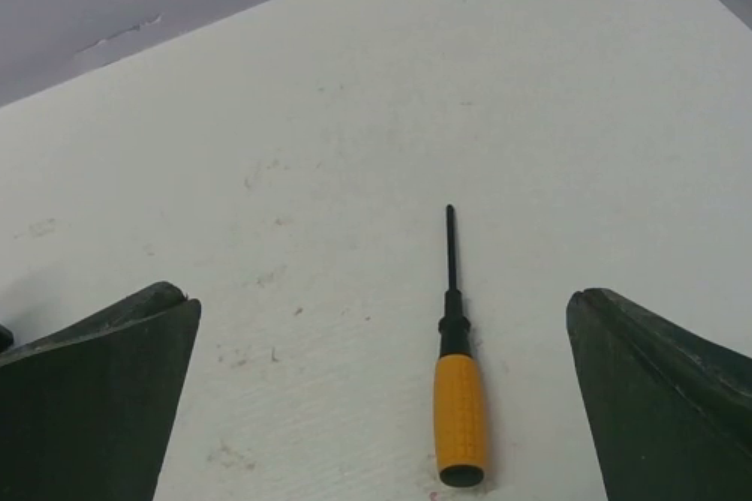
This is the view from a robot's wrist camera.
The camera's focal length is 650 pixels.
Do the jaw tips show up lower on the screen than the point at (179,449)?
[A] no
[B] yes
[A] no

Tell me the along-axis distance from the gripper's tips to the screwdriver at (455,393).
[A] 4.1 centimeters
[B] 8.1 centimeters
[A] 4.1 centimeters

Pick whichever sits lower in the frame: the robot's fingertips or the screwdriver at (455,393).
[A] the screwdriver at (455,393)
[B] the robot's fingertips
[A] the screwdriver at (455,393)

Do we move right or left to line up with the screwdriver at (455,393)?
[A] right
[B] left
[A] right

